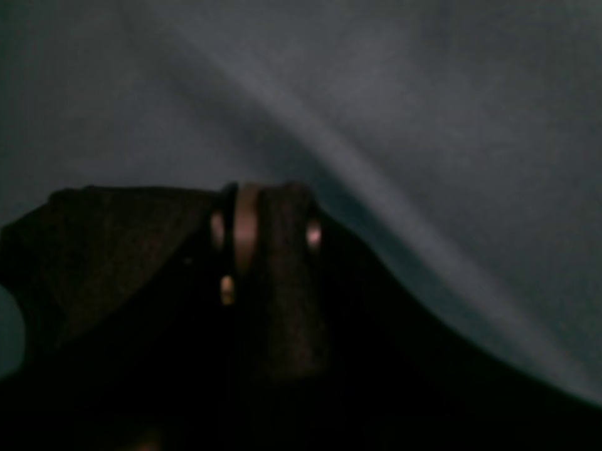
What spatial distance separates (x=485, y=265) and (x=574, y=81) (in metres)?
0.050

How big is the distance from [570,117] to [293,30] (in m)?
0.091

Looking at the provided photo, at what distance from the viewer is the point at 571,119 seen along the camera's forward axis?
0.088 meters

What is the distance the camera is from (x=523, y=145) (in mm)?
93

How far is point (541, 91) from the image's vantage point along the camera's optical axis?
91mm

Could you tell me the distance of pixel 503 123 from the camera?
9.5 cm

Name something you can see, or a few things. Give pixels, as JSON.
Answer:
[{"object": "T-shirt", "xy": [111, 263]}]

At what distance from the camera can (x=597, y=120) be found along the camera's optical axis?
0.086 m

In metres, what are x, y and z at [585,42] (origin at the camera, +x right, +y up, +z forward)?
(0.068, 0.044, 0.087)

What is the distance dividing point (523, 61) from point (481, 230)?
0.147 ft

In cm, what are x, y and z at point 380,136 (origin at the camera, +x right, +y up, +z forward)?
(2.5, 2.8, 11.2)

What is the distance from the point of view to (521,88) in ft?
0.306

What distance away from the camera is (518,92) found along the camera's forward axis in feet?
0.307

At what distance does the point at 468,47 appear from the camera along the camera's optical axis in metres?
0.099
